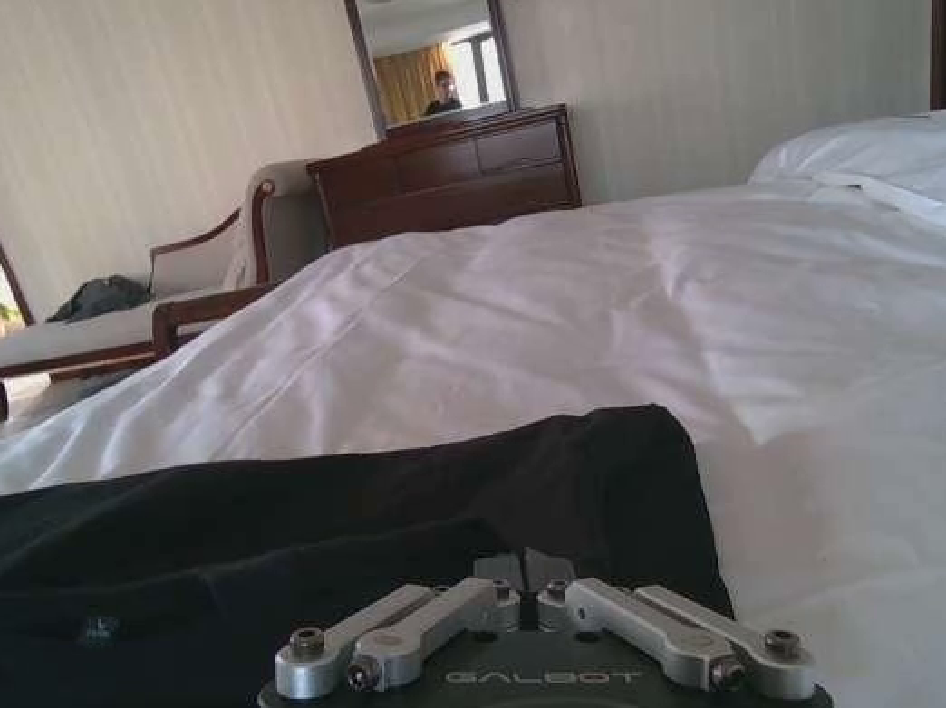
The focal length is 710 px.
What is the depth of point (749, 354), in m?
0.56
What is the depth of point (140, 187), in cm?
380.8
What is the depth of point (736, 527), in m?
0.35
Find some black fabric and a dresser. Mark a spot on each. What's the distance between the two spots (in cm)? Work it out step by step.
Black fabric: pixel (104, 294), depth ≈ 366.2 cm
Dresser: pixel (486, 171), depth ≈ 307.1 cm
Gap in the image plane ≈ 203.0 cm
Depth gap = 366.2 - 307.1 = 59.1 cm
Straight-line distance = √(gap in the image plane² + depth gap²) = √(203.0² + 59.1²) = 211.4 cm
